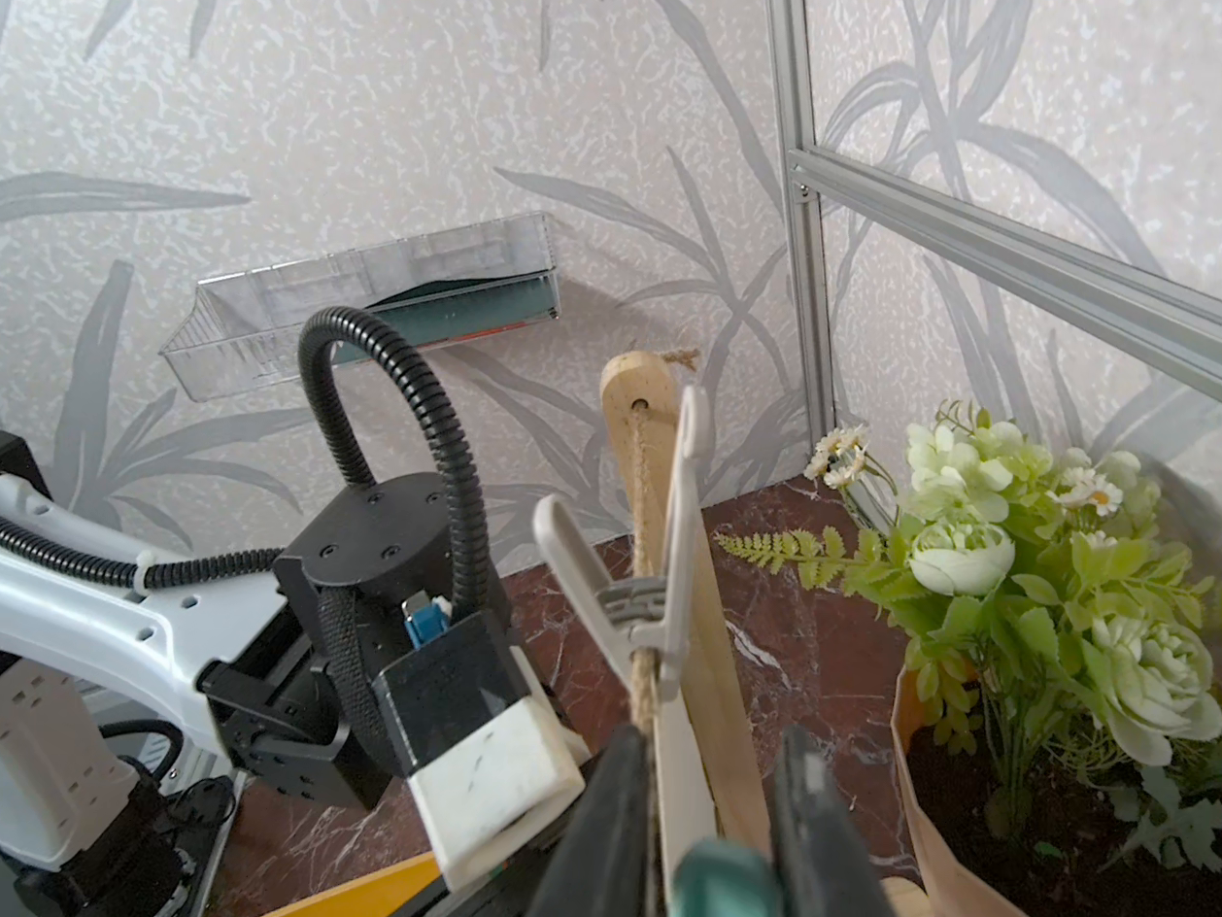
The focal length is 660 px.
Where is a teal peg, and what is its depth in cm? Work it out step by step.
Position in the image: (723, 901)
Edge pixels: (668, 898), (782, 898)
Apparent span = 782 − 668 = 114 px
True span ≈ 1.2 cm
Distance = focal length × true span / apparent span = 660 × 1.2 / 114 = 6.9 cm
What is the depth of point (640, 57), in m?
0.69
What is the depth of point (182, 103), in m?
0.60
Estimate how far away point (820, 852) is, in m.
0.06
